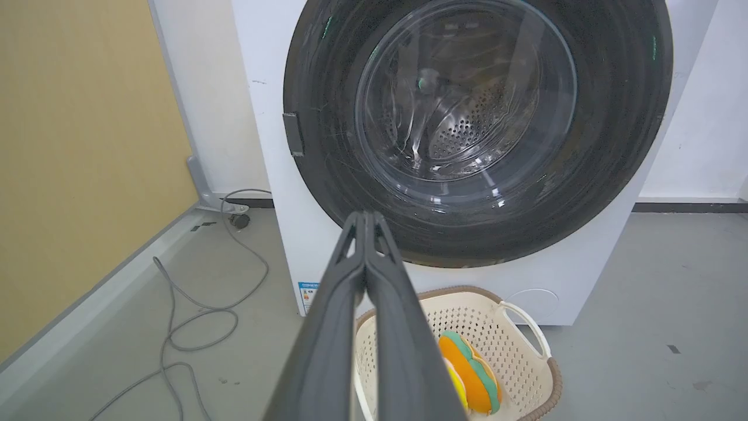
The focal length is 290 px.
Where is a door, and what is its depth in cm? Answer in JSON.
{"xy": [620, 117], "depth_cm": 35.2}
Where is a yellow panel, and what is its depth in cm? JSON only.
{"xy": [76, 146], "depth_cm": 65.5}
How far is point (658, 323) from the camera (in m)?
0.635
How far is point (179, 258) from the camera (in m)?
0.942
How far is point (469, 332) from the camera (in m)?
0.579
